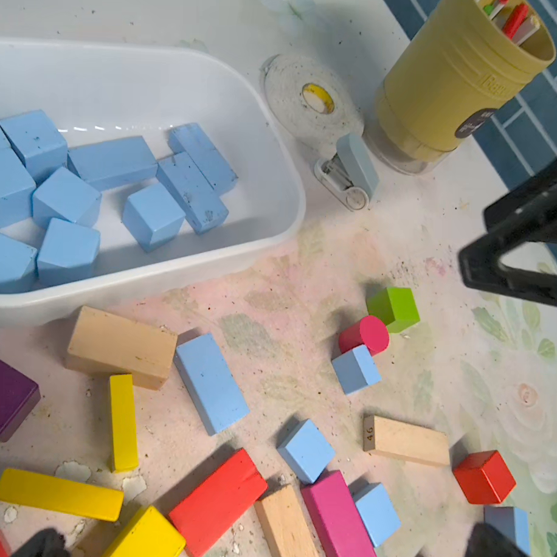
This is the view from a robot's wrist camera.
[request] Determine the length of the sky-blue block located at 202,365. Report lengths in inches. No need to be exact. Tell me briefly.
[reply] Maybe 2 in.
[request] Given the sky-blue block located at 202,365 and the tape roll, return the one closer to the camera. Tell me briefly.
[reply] The sky-blue block is nearer the lens.
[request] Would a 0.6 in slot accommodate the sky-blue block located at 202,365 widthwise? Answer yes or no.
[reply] no
